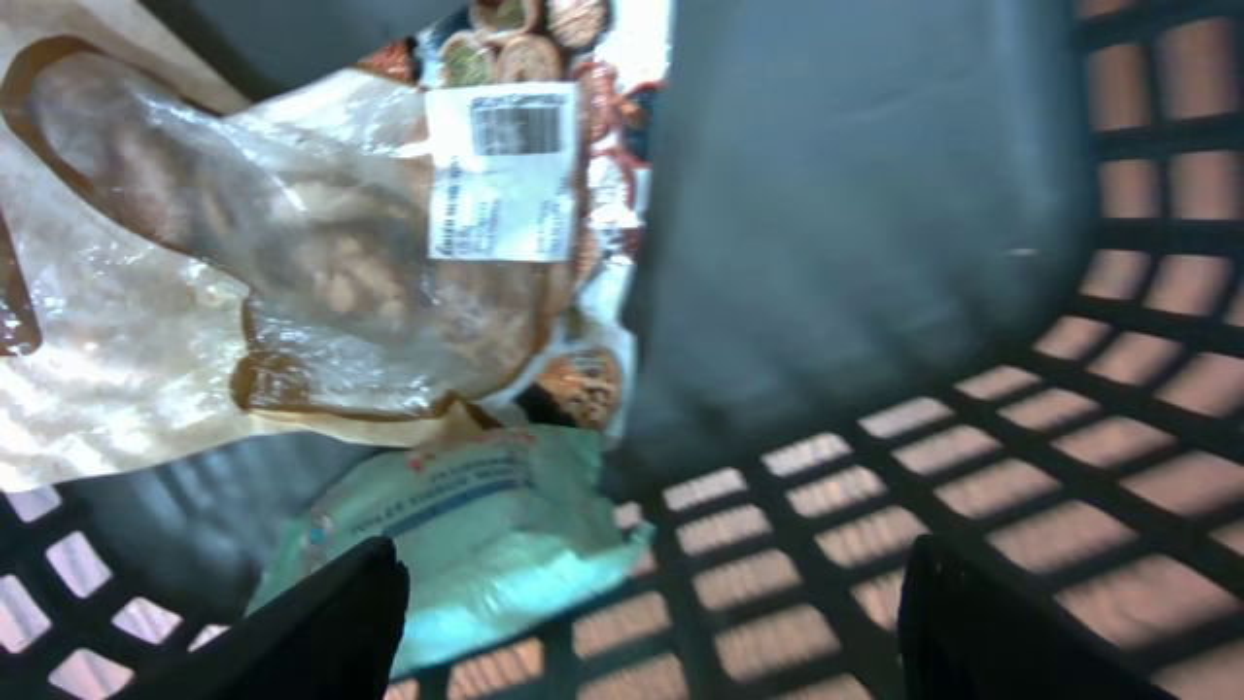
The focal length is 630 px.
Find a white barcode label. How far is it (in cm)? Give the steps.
Position in the image: (502, 133)
Opposite edges: (501, 86), (501, 259)
Span in pixels = 259 - 86 = 173 px
True span: about 4.4 cm
Depth = focal length * true span / span in pixels = 630 * 4.4 / 173 = 16.0 cm
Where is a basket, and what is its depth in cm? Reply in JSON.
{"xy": [939, 304], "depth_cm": 23.3}
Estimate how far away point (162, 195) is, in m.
0.159
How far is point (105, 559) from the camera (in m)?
0.207
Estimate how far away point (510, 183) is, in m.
0.166
